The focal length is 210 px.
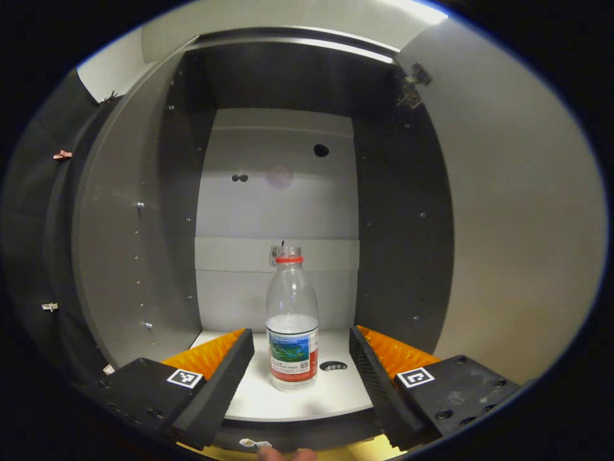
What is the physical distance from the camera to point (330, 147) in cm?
45.1

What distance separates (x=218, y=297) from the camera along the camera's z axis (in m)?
0.372

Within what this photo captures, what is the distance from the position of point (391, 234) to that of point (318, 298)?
21.7cm

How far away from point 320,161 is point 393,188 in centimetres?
19.9

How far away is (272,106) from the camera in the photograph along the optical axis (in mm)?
417

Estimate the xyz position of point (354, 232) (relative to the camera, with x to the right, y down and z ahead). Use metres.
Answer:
(0.106, 0.004, 0.445)

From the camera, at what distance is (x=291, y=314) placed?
0.640ft

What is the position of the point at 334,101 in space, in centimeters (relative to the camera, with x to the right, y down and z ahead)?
(6.8, -34.3, 38.9)

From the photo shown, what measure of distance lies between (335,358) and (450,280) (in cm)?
25.3

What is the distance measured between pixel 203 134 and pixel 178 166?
5.56 inches

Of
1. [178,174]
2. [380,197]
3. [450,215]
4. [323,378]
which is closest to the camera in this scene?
[450,215]

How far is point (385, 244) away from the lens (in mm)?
331

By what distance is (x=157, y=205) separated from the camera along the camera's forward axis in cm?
21.4

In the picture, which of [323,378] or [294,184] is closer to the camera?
[323,378]

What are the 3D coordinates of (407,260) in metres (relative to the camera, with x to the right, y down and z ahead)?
(0.145, 0.048, 0.269)

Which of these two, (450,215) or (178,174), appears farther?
(178,174)

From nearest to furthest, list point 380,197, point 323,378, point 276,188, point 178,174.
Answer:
point 323,378, point 178,174, point 380,197, point 276,188

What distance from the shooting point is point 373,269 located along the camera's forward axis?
366mm

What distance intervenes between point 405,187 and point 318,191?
20.1 cm

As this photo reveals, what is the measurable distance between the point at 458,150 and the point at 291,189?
326mm

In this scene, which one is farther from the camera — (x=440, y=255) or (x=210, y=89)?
(x=210, y=89)

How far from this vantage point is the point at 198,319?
0.350 m

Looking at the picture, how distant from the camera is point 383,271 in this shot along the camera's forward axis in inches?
13.10
